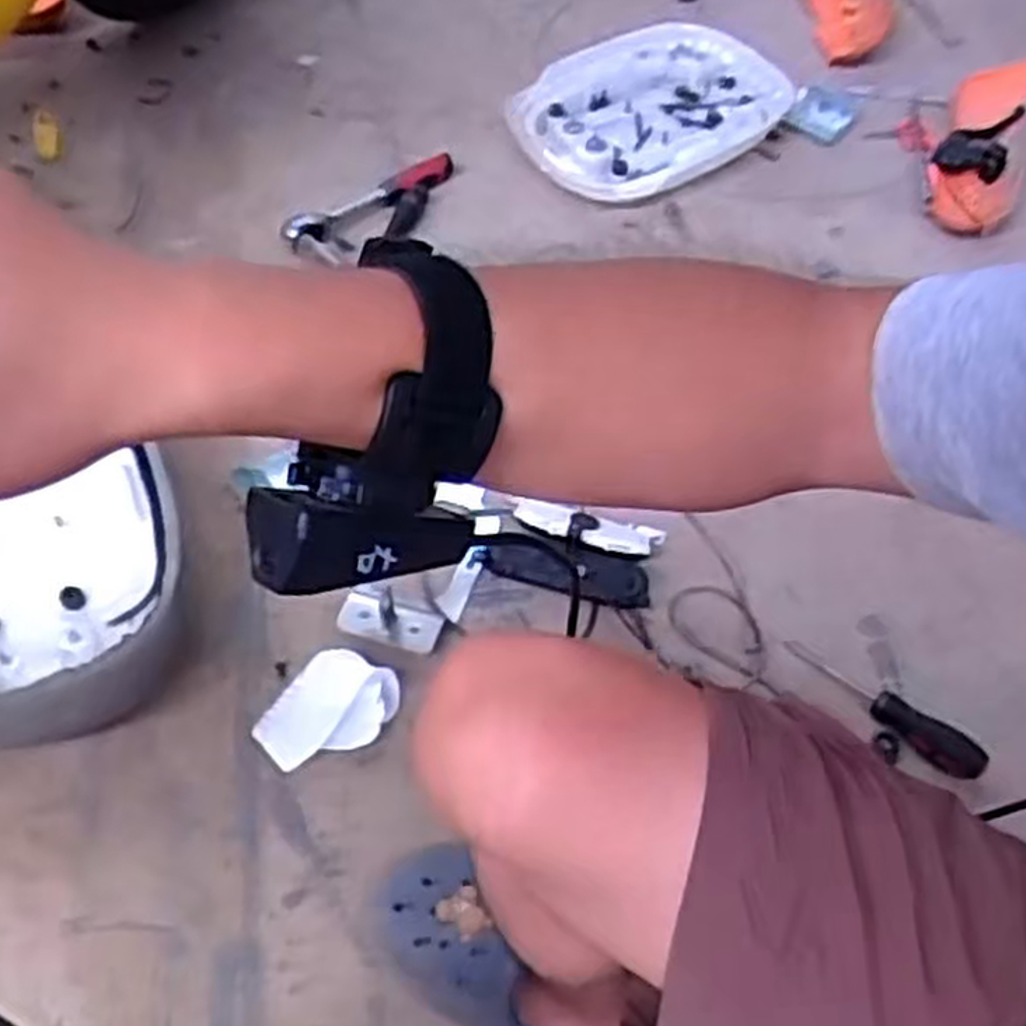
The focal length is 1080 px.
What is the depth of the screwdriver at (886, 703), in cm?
98.8
